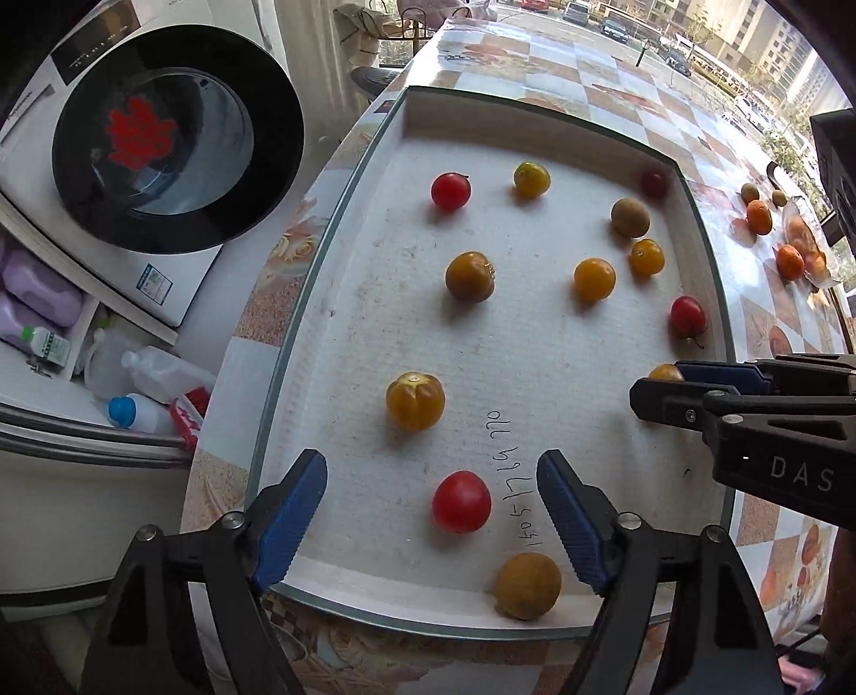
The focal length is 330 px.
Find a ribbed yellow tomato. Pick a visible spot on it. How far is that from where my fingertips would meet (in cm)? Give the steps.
Where the fingertips would meet: at (430, 451), depth ≈ 13.1 cm
Ribbed yellow tomato: at (416, 401), depth ≈ 12.0 cm
Ahead = object depth - fingertip depth = 12.0 - 13.1 = -1.1 cm
Right of the fingertips ≈ -0.5 cm
Down from the fingertips ≈ -2.2 cm
Total distance = √(ahead² + right² + down²) = √((-1.1)² + (-0.5)² + (-2.2)²) = 2.5 cm
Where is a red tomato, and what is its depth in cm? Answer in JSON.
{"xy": [461, 501], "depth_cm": 11.2}
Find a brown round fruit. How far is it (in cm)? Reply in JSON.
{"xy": [527, 585], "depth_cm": 9.7}
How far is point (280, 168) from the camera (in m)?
0.429
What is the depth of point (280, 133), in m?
0.370
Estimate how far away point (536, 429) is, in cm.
13.7
